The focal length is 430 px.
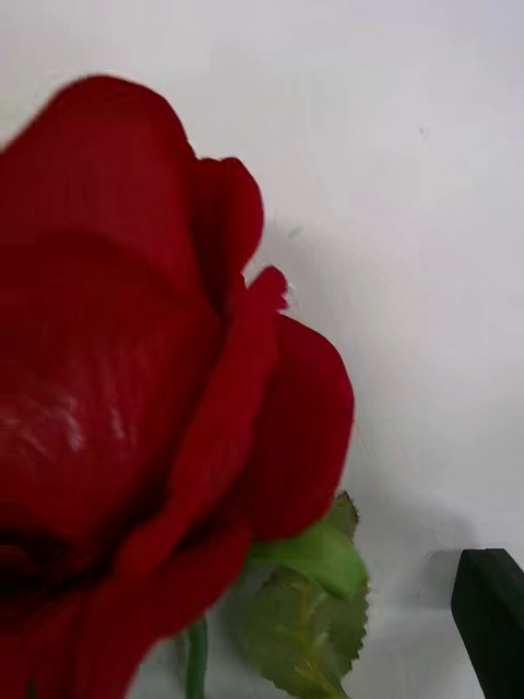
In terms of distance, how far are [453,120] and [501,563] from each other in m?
0.100

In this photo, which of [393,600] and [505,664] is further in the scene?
[393,600]

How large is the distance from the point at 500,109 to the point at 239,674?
149mm

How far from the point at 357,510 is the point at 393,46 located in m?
0.110

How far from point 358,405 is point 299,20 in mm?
92

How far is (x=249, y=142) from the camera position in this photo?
101mm

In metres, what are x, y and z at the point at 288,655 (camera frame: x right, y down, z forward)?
(0.007, 0.070, 0.097)

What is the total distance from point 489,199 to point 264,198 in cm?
5.3

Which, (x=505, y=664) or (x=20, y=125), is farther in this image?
(x=20, y=125)

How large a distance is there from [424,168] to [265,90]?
0.136ft

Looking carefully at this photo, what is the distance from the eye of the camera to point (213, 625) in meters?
0.105

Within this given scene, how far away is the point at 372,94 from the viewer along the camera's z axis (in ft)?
0.327

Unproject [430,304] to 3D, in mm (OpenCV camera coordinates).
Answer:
(41, -11, 101)

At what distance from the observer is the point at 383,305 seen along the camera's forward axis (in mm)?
101

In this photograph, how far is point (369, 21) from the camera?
0.099 m

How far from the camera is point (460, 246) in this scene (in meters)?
0.100

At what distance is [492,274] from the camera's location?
0.329ft

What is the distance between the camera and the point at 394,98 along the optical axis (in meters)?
0.100

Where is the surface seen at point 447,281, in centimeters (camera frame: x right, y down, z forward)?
(4.5, -1.6, 10.1)

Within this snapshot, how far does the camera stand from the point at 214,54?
0.100 meters
